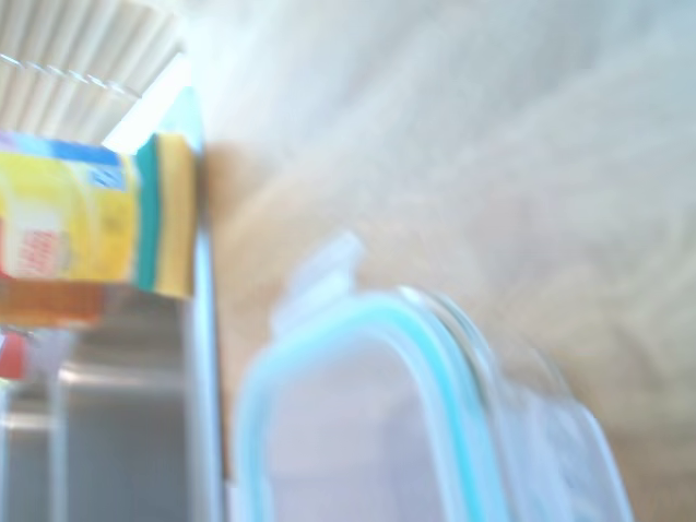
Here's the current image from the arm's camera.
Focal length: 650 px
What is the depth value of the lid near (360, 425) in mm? 288mm.
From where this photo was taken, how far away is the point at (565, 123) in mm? 211mm.
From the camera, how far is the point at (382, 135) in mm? 287mm.
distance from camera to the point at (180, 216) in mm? 425mm.
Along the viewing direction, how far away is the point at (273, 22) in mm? 371mm.
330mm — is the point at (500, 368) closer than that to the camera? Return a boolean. True
